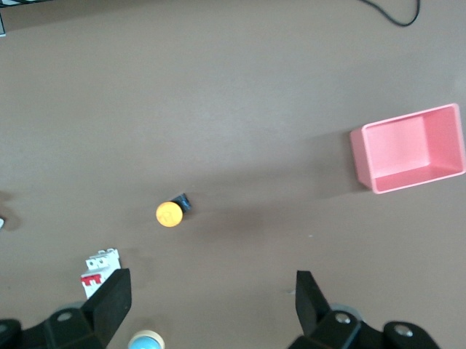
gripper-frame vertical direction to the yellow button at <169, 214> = Down
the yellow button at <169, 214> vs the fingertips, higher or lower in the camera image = Higher
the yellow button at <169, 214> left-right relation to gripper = Left
